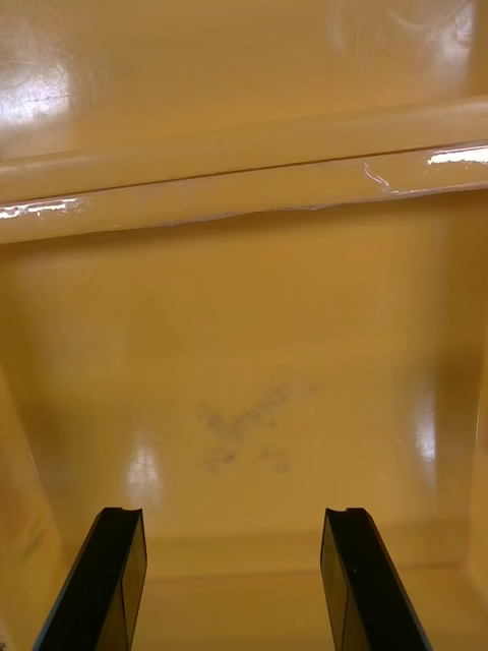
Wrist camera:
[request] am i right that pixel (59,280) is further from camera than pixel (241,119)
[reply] yes
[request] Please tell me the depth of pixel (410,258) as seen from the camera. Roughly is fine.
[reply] 22 cm
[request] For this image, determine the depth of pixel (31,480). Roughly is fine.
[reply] 28 cm
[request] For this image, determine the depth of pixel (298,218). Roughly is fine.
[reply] 22 cm
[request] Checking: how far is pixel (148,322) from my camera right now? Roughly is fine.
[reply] 24 cm
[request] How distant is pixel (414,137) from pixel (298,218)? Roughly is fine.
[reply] 8 cm
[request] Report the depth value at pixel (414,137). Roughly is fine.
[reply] 15 cm
